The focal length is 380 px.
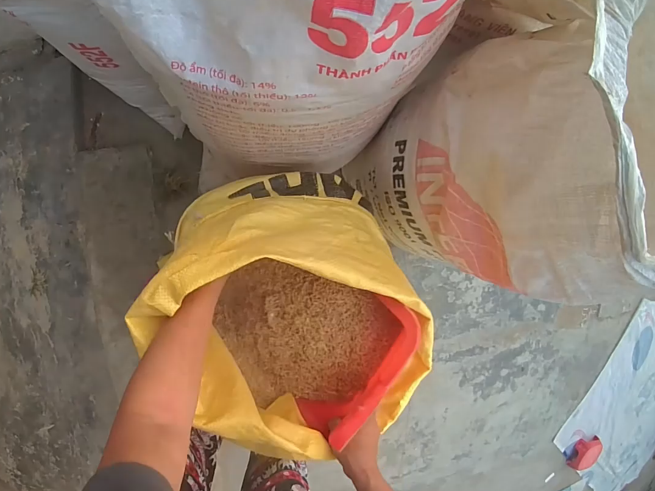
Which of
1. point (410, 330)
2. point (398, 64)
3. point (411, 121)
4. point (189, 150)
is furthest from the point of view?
point (189, 150)

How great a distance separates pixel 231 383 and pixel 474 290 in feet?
3.448

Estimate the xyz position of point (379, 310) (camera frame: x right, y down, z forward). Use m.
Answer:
(0.077, 0.092, 0.533)

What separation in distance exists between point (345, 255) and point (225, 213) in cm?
16.5

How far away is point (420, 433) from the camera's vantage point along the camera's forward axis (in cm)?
131.1

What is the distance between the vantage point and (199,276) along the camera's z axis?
35.6 cm

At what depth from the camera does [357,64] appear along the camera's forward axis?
28.0cm

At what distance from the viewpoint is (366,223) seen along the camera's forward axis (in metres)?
0.520

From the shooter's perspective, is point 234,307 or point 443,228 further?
point 234,307

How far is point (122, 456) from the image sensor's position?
0.232 meters

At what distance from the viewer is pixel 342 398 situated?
1.848 feet

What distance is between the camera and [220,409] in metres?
0.398

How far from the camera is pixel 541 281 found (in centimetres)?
35.6

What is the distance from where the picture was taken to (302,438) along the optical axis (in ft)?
1.417

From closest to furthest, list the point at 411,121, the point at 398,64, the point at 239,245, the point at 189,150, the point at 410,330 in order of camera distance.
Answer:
1. the point at 398,64
2. the point at 239,245
3. the point at 410,330
4. the point at 411,121
5. the point at 189,150

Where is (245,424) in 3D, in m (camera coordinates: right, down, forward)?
(-0.088, 0.204, 0.385)

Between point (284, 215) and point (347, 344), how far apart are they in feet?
0.687

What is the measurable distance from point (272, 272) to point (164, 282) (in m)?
0.206

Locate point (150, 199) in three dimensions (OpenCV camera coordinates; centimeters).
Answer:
(-48.5, -13.6, 95.2)

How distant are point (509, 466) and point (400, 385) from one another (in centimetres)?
149.7

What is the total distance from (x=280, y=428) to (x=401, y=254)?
836 mm

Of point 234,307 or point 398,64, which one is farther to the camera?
point 234,307
